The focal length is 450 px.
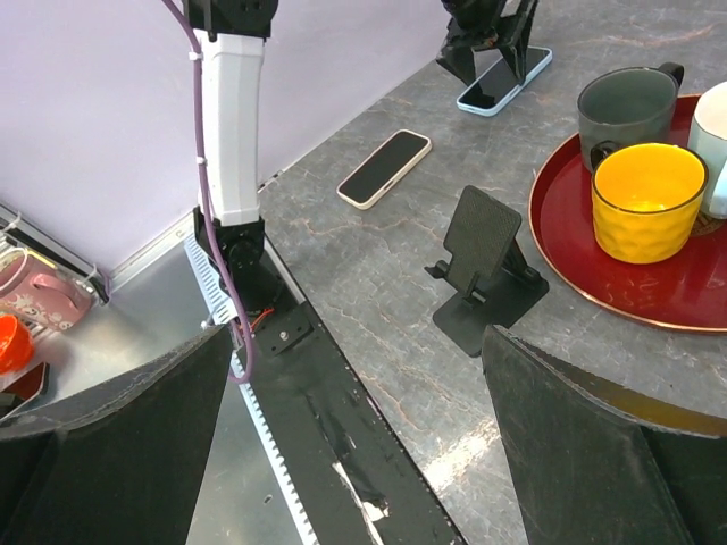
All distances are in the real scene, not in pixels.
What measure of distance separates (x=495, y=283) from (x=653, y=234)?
15.5cm

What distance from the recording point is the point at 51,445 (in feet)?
0.208

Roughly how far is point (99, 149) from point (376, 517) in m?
0.667

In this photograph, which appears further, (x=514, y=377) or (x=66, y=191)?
(x=66, y=191)

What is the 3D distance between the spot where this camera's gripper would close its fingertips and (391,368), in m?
0.352

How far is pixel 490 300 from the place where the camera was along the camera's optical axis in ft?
1.575

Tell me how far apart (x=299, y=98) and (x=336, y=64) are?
9.1 centimetres

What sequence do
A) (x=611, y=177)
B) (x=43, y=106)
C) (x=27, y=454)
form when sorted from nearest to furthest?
1. (x=27, y=454)
2. (x=611, y=177)
3. (x=43, y=106)

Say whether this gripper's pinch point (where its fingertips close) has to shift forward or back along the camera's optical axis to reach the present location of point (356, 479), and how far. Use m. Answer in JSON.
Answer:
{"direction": "forward", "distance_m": 0.284}

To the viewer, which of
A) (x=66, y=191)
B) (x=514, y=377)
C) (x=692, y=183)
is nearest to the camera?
(x=514, y=377)

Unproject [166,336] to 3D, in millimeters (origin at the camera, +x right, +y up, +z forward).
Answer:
(-292, -95, 662)

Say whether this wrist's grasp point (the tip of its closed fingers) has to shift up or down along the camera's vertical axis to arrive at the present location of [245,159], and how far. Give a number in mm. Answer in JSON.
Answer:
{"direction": "up", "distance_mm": 144}

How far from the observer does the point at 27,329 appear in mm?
787

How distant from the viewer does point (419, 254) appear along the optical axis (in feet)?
1.842

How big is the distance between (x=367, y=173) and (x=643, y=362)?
438 mm

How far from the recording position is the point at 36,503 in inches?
2.40

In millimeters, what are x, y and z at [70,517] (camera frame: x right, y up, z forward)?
(-45, -38, 68)

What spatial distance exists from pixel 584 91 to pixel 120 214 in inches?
28.76

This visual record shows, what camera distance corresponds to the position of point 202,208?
1.622ft

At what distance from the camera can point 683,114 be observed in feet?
1.664

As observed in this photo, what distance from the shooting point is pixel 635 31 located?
0.634 metres

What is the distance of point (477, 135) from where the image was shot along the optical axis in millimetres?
641

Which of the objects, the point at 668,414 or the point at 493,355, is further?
the point at 493,355

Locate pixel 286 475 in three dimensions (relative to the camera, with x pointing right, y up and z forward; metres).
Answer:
(-0.078, -0.212, 0.464)

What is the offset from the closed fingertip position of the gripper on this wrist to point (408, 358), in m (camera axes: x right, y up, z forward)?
(0.053, -0.072, 0.338)

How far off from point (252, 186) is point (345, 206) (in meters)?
0.195

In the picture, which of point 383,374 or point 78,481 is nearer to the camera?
point 78,481
